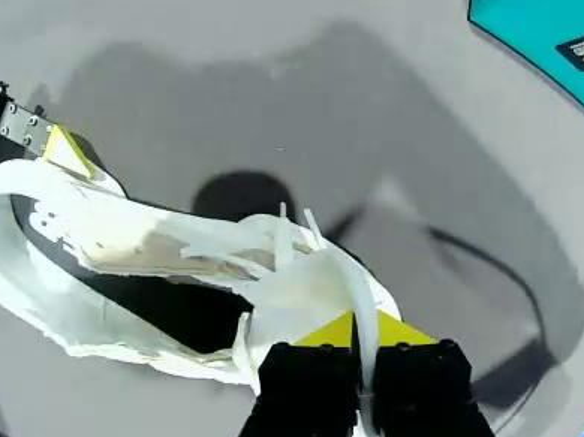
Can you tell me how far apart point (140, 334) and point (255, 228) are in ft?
0.375

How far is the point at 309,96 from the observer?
0.695 feet

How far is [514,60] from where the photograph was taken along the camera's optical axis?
0.753 feet

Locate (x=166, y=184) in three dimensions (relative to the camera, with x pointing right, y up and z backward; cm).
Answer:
(-8.7, 2.1, -20.6)

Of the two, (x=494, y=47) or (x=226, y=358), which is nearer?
(x=226, y=358)

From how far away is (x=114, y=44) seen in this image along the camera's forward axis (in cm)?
18.8

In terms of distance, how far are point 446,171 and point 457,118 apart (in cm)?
4.7

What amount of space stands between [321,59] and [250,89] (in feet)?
0.183

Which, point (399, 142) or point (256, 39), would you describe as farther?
point (399, 142)

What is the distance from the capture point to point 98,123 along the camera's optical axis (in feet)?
0.637

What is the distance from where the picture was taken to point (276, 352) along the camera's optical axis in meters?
0.089

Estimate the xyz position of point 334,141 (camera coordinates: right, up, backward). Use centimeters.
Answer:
(2.9, 5.4, -21.7)

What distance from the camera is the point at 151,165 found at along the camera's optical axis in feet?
0.666

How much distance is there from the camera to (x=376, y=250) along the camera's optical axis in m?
0.229

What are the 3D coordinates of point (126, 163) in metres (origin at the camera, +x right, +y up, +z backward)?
(-0.119, 0.035, -0.201)

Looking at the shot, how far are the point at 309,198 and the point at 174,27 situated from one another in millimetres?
164

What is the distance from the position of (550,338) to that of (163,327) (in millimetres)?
415

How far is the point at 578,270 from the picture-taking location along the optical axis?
0.271 m

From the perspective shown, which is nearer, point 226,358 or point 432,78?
point 226,358

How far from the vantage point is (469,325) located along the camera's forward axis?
0.820 feet

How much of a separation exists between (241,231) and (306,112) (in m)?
0.092
